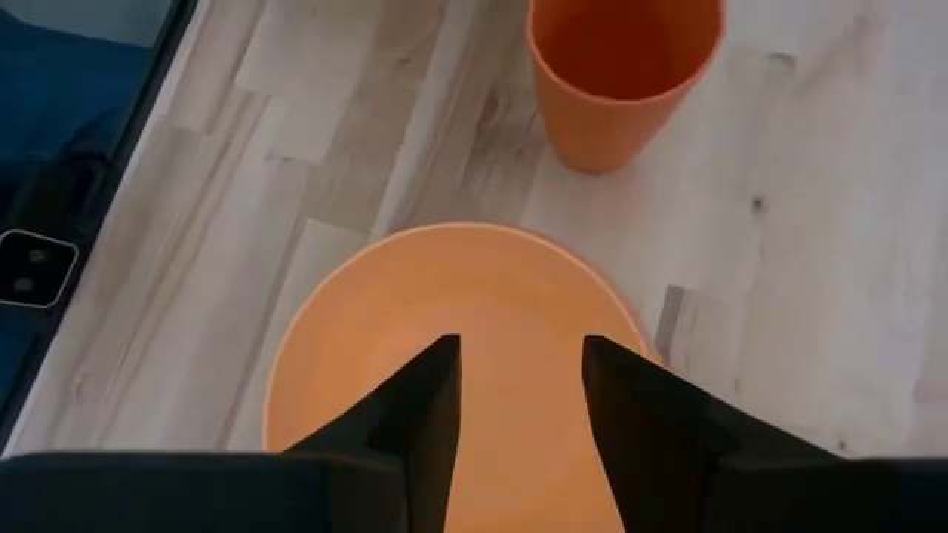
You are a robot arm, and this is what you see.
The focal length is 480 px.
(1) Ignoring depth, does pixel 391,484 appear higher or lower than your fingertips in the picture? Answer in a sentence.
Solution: In the picture, pixel 391,484 appears lower than the fingertips.
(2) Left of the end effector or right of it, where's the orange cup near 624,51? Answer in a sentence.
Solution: Relative to my fingers, the orange cup near 624,51 is on my right.
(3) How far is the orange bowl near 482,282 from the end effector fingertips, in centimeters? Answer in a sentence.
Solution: Right now, the orange bowl near 482,282 is 15.2 centimeters from the gripper tips.
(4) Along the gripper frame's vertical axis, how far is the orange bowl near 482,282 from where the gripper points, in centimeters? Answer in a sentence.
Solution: The TCP, moving up or down in the gripper frame to center on the orange bowl near 482,282, needs to go 4.2 centimeters down.
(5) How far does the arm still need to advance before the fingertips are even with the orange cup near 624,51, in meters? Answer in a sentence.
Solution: The remaining forward travel before the fingers are even with the orange cup near 624,51 is 0.191 meters.
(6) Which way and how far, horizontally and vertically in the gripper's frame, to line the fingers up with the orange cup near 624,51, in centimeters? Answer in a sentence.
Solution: The alignment correction needed for the orange cup near 624,51 in the end effector's frame is 7.0 centimeters right and 7.6 centimeters up.
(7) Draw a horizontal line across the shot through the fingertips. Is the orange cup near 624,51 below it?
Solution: No.
